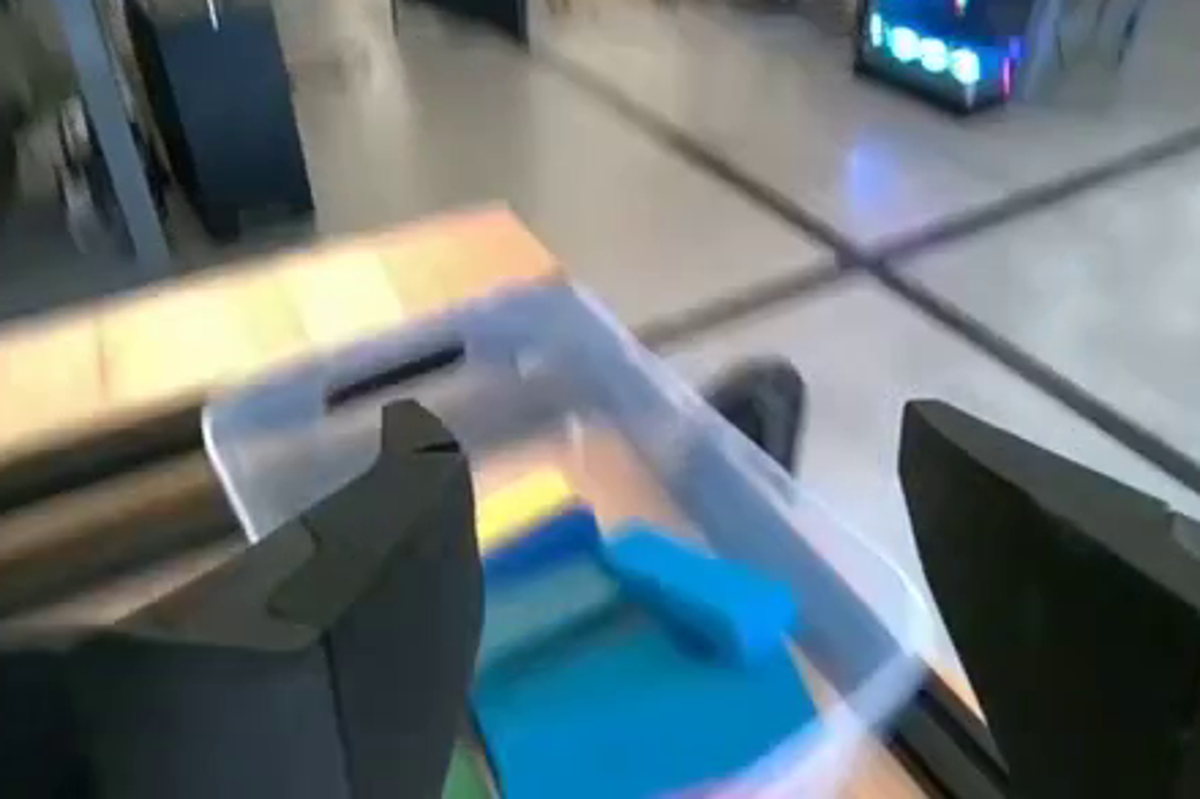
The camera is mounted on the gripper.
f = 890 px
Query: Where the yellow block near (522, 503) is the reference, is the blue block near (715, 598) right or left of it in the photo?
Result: Right.
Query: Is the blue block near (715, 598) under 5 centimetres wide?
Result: Yep.
